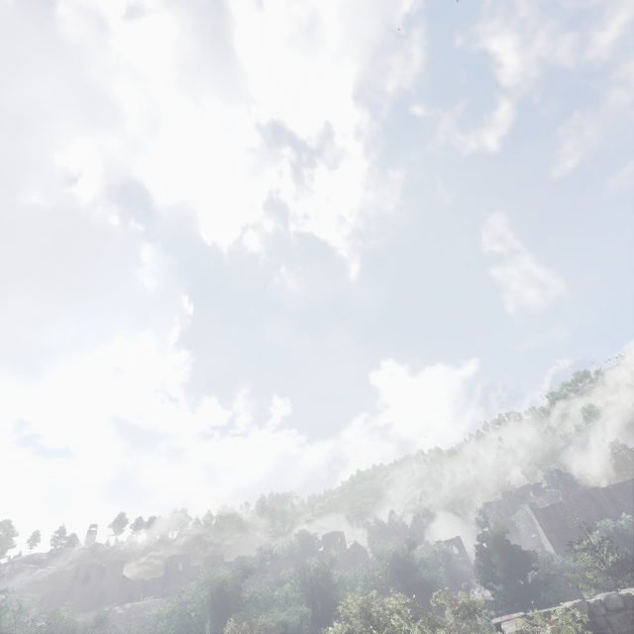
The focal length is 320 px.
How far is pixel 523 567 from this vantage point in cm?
2400

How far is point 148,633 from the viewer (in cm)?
2905

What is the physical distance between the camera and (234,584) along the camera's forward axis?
30.9 m

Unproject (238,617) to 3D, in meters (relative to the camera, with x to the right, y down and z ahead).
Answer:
(-7.30, 27.88, 29.39)

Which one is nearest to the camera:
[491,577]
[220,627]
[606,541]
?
[606,541]

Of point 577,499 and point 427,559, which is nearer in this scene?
point 427,559

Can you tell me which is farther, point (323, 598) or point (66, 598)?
point (66, 598)

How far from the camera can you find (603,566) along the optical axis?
16484 millimetres

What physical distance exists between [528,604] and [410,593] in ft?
61.3

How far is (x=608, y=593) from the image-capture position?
38.0ft

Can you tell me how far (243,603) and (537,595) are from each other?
82.2 feet

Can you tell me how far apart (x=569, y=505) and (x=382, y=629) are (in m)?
59.0

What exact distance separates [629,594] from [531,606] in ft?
53.9

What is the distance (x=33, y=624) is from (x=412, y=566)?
36.8 metres

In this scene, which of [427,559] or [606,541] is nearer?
[606,541]

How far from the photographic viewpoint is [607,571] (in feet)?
57.2

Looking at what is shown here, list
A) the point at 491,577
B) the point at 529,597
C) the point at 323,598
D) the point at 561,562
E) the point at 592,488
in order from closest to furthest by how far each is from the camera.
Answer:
1. the point at 529,597
2. the point at 491,577
3. the point at 323,598
4. the point at 561,562
5. the point at 592,488

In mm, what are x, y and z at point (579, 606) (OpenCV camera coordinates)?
(9622, 10640, 11641)

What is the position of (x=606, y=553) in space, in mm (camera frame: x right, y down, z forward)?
(16724, 13637, 18297)

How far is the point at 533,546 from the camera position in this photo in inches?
2621

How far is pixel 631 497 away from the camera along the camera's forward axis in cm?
5381

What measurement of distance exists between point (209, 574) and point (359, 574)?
67.3 feet

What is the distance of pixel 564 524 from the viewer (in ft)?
160
